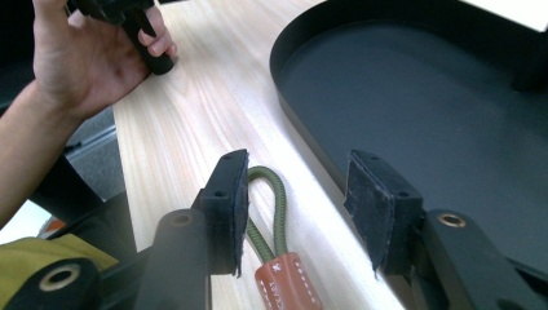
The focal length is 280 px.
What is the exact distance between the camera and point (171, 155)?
0.724 feet

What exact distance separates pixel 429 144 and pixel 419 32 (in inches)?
4.56

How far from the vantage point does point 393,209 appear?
70 millimetres

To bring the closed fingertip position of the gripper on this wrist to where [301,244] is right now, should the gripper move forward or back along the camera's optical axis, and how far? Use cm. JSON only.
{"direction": "forward", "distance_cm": 4.8}

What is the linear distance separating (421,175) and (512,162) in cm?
4.9

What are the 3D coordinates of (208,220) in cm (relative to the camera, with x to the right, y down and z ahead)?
(-1.7, 1.7, 7.3)

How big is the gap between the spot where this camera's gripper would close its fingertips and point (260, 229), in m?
0.073

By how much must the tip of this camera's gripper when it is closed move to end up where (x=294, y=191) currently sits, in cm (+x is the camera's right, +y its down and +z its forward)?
(0.4, 1.7, 6.9)

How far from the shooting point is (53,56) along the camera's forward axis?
0.218m

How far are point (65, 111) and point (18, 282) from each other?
0.472 feet

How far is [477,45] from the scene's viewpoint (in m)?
0.207

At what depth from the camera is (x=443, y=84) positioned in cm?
20.1

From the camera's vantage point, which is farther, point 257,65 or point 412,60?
point 257,65

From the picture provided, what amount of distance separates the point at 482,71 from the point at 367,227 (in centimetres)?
18.7

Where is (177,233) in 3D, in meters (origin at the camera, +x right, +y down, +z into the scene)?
(-0.022, 0.018, 0.065)

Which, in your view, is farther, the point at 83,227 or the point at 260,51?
the point at 83,227

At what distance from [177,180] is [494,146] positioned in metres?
0.208

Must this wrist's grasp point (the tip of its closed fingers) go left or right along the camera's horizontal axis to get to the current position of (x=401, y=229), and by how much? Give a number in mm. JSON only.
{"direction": "right", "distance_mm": 24}

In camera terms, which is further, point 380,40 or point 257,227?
point 380,40

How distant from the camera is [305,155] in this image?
19.5cm

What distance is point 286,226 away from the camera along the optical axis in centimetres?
16.9

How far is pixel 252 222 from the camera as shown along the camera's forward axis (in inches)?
6.79

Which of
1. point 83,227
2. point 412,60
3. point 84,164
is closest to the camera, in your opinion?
point 412,60

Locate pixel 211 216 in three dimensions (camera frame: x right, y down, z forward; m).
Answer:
(-0.016, 0.016, 0.073)

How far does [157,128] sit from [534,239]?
25.9cm

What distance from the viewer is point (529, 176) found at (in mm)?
153

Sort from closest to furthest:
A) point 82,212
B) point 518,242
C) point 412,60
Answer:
point 518,242 < point 412,60 < point 82,212
